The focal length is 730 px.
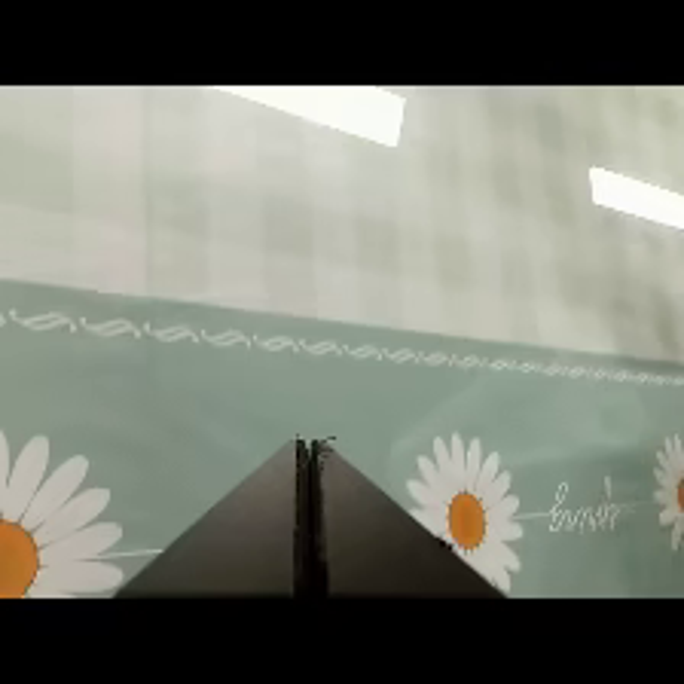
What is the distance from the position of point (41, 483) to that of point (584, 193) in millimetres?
566

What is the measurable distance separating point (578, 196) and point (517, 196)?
3.81 inches

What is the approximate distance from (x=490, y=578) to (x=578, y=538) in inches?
4.40

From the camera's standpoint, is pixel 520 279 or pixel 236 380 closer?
pixel 236 380

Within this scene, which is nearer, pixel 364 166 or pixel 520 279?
pixel 364 166

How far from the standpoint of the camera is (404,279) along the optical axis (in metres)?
0.527

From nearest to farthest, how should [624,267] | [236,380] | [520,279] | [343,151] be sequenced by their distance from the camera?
[236,380]
[343,151]
[520,279]
[624,267]

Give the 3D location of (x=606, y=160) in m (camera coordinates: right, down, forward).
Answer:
(0.290, -0.195, 0.739)

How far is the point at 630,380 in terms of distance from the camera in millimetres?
683

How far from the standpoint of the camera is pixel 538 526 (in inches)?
22.09

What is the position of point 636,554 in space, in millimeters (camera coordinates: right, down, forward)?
(274, 173, 632)

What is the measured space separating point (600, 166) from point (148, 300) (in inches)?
20.53

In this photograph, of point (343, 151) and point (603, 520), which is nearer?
point (343, 151)

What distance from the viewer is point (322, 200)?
493 mm

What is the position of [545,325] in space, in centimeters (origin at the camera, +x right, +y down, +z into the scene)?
(19.1, -2.4, 61.9)

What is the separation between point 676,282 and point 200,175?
0.565 m

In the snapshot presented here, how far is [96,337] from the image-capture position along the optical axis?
0.377 m

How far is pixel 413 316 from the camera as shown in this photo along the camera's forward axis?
1.721 feet

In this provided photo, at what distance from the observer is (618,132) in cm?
76.6

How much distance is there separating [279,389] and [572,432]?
0.295 metres

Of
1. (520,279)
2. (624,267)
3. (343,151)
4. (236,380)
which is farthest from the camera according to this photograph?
(624,267)

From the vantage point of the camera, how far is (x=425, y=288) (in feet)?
1.765

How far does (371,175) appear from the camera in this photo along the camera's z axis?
0.527 m
